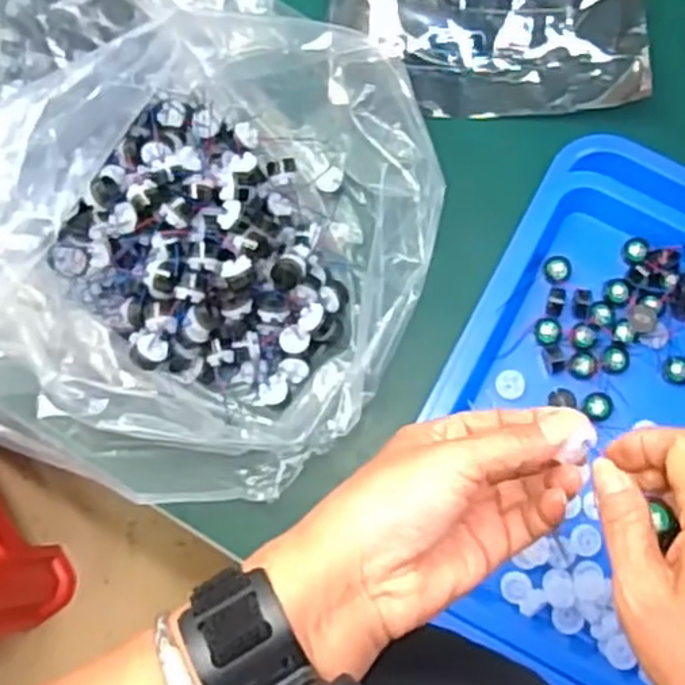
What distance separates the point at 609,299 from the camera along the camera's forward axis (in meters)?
0.60

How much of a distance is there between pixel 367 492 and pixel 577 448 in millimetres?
99

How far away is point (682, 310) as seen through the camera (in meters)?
0.59

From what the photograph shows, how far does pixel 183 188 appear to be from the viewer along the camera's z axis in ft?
1.89

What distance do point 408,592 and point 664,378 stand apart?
0.35 metres

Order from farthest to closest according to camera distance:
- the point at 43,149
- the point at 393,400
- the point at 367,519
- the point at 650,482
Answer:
the point at 393,400, the point at 43,149, the point at 650,482, the point at 367,519

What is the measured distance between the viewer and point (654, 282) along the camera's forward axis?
60.5 cm

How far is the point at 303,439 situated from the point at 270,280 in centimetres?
11.4

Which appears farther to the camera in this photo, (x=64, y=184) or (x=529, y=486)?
(x=64, y=184)

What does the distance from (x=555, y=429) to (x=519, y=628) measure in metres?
0.26

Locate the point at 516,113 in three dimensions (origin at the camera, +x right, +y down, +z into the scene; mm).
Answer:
(142, -187, 649)

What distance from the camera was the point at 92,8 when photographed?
0.58 m

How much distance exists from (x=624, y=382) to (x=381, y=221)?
0.22 metres

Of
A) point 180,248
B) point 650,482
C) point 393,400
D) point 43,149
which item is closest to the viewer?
point 650,482

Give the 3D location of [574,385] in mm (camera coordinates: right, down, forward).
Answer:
(172, 31, 598)

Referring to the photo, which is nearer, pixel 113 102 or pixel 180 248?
pixel 113 102

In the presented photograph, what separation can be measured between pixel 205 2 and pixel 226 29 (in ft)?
0.08

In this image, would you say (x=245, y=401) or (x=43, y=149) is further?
(x=245, y=401)

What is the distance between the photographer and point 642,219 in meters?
0.61

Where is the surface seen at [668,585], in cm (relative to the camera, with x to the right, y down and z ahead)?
(12.7, 9.4, 31.7)

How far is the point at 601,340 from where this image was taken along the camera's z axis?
0.60 metres

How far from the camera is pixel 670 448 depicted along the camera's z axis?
34.1 centimetres

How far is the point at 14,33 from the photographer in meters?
0.60
